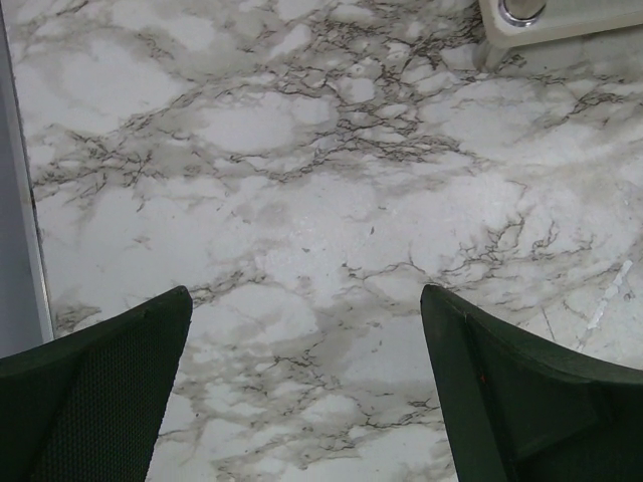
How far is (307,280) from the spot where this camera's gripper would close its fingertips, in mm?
168

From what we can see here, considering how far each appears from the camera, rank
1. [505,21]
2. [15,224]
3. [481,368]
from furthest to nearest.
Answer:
1. [15,224]
2. [505,21]
3. [481,368]

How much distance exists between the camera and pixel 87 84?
337mm

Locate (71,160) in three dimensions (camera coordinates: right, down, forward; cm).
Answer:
(-21.7, -7.4, 33.3)

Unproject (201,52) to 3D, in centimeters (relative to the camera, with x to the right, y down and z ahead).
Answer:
(-10.6, -16.5, 33.4)

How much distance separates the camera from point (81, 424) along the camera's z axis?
0.08 m

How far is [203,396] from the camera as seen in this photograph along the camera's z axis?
0.31 metres

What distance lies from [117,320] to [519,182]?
1.001 ft

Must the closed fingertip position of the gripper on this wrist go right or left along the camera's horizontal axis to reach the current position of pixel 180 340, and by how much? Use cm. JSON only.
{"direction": "left", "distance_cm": 4.4}

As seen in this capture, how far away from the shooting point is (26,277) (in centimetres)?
35.5

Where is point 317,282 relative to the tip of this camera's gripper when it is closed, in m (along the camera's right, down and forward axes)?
(0.001, 0.011, 0.167)

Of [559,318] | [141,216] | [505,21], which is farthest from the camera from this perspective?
[141,216]

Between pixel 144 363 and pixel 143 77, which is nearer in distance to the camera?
pixel 144 363

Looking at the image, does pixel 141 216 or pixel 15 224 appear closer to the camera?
pixel 141 216

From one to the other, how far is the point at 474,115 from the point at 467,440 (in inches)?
10.98

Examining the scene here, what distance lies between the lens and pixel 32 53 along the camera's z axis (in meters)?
0.34

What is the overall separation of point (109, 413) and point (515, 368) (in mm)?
91

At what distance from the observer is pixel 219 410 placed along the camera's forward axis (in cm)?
31.3

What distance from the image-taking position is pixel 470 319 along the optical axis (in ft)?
0.34

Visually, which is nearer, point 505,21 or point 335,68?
point 505,21

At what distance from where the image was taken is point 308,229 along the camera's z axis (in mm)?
319

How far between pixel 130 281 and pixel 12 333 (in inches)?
4.62

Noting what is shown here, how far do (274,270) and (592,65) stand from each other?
30.7cm

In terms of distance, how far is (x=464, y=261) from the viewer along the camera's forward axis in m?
0.31

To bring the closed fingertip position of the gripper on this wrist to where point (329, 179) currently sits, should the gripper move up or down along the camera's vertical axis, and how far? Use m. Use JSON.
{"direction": "up", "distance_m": 0.073}

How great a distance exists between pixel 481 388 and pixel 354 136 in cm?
26.0

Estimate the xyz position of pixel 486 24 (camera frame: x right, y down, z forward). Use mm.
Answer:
(111, -152, 267)
